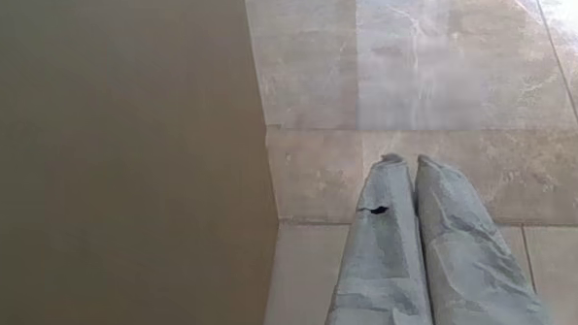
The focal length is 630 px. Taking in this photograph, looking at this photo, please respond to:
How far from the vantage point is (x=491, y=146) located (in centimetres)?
116.9

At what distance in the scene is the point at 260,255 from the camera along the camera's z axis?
90.5 cm

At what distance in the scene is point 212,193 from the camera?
67.3cm

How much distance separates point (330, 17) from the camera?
157.6 centimetres

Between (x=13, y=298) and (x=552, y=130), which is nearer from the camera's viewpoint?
(x=13, y=298)

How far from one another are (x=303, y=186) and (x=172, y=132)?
602mm

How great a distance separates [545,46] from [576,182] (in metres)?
0.455

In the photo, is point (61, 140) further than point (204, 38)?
No

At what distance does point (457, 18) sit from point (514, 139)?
0.462 m

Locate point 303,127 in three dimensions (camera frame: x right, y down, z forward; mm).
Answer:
(32, -67, 1264)

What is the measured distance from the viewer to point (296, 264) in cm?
99.9

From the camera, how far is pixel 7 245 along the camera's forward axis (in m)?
0.307

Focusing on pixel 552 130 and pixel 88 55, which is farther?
pixel 552 130

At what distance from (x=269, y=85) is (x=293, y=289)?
1.802 feet

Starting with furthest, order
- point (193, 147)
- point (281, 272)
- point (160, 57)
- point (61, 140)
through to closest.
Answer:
point (281, 272) > point (193, 147) > point (160, 57) > point (61, 140)

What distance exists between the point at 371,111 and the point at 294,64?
24.6 cm

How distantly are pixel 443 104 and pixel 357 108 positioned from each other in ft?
0.569

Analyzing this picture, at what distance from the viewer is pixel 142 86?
48.7 centimetres

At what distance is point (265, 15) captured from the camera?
5.312ft

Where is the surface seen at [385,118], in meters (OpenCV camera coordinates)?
(0.193, -0.086, 1.261)

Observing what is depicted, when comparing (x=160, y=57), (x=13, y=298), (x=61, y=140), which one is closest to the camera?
(x=13, y=298)

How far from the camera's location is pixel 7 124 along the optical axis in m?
0.312

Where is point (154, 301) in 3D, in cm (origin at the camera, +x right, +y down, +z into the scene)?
(-10.2, 10.8, 49.6)
